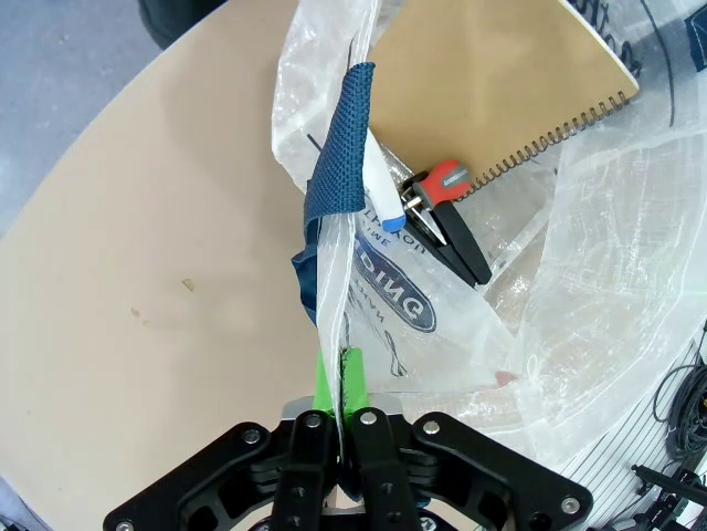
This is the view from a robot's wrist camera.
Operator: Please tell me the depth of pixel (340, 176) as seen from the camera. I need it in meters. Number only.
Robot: 0.110
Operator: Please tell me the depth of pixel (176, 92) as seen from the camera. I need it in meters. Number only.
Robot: 0.323
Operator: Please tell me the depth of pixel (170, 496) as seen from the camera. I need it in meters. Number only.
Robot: 0.076
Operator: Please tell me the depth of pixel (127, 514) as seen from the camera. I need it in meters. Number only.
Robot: 0.067
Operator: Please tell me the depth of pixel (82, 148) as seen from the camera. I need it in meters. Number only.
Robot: 0.307
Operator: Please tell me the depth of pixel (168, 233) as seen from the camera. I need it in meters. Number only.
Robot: 0.330
